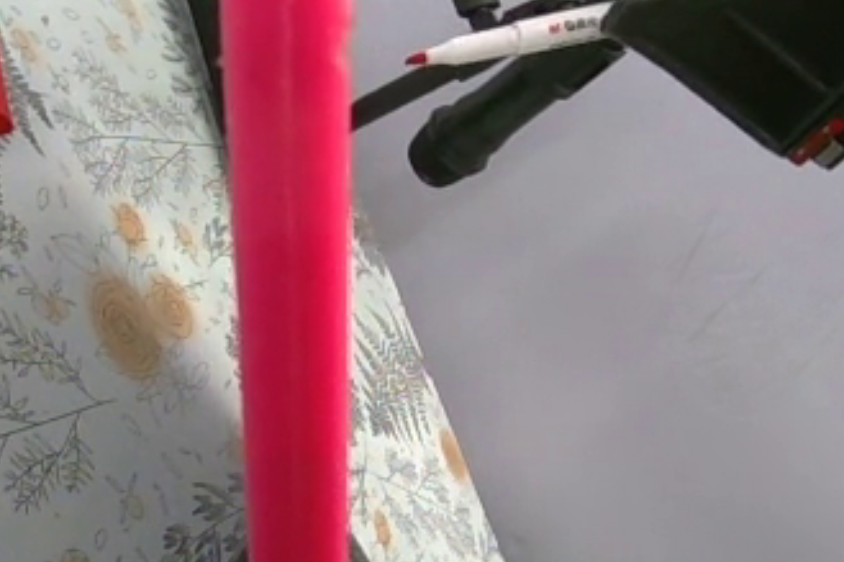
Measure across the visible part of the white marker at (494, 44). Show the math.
Actual size ≈ 6.2 cm
Opposite edges: (409, 63), (604, 20)
Size in pixels = sqrt((604 - 409)^2 + (63 - 20)^2) = 200 px
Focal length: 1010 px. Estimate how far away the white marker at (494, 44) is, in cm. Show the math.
Distance = focal length * actual size / size in pixels = 1010 * 6.2 / 200 = 31.3 cm
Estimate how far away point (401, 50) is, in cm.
76.0
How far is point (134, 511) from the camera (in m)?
0.356
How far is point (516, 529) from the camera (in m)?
0.773
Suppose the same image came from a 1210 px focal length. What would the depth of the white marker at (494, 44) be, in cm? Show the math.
Distance = focal length * actual size / size in pixels = 1210 * 6.2 / 200 = 37.5 cm
